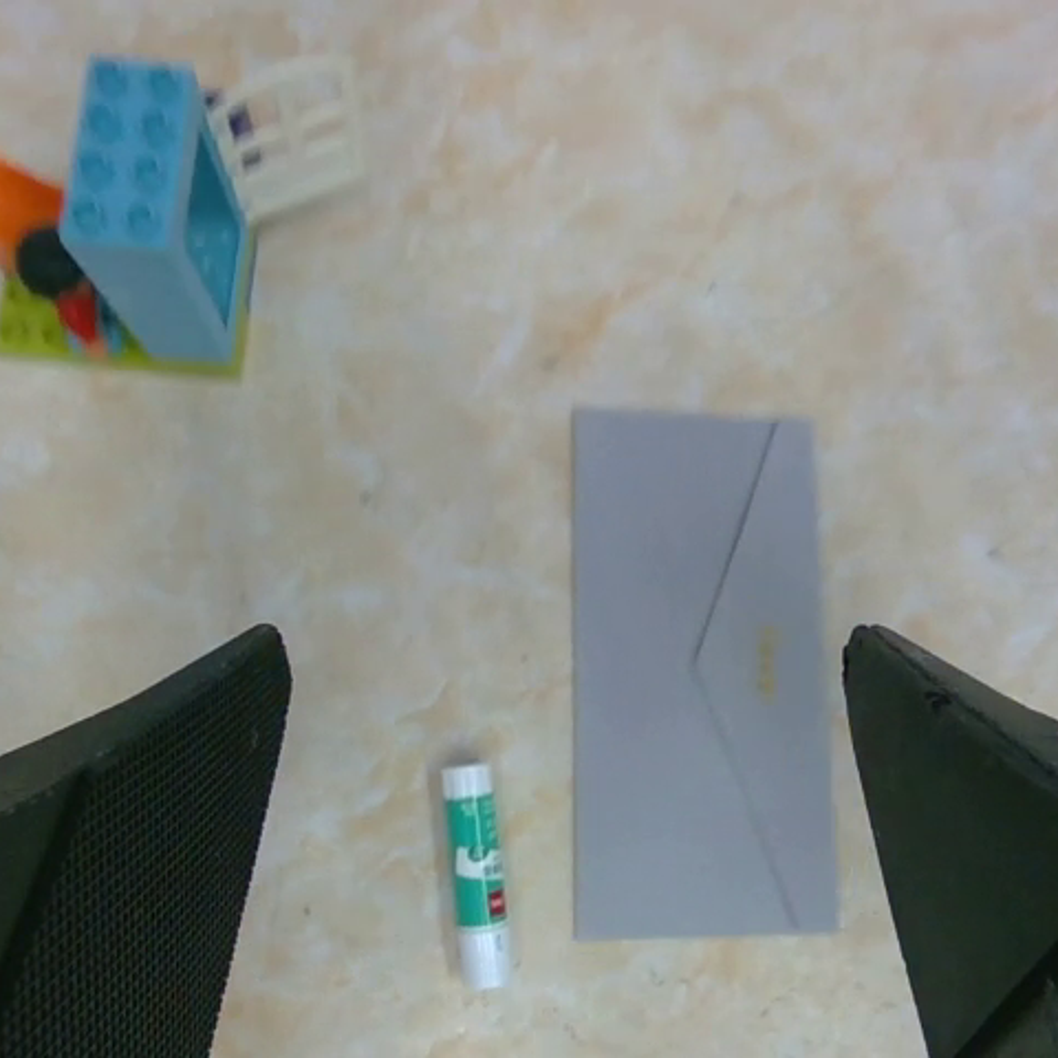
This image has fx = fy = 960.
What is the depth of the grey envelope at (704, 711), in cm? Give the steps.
Real span ≈ 22.0 cm
Opposite edges: (702, 416), (706, 934)
Span in the image = sqrt((706 - 702)^2 + (934 - 416)^2) = 518 px
Distance = focal length * real span / span in the image = 960 * 22.0 / 518 = 40.8 cm
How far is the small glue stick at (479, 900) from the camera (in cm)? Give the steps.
Real span ≈ 8.3 cm
Opposite edges: (466, 765), (489, 988)
Span in the image = sqrt((489 - 466)^2 + (988 - 765)^2) = 224 px
Distance = focal length * real span / span in the image = 960 * 8.3 / 224 = 35.6 cm
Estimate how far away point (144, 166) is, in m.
0.292
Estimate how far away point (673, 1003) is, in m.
0.379
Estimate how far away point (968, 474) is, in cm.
44.7
